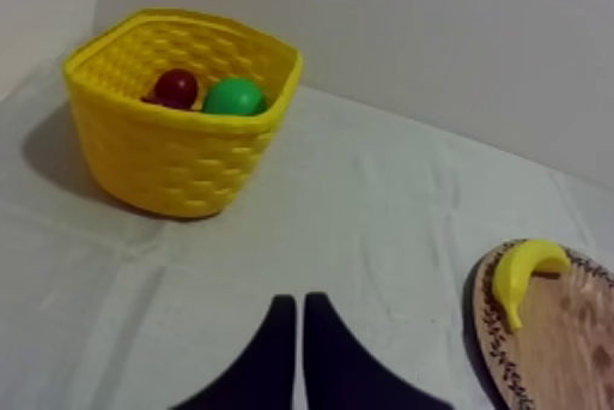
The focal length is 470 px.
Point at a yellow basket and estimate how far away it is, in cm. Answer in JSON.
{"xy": [176, 151], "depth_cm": 32.3}
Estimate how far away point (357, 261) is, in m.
0.397
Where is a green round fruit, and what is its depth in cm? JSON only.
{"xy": [233, 96], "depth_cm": 43.9}
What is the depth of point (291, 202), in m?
0.444
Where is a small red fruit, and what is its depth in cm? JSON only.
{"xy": [176, 86], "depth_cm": 46.0}
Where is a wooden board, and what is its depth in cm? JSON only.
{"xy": [594, 342], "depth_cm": 36.8}
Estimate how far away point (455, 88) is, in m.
0.639
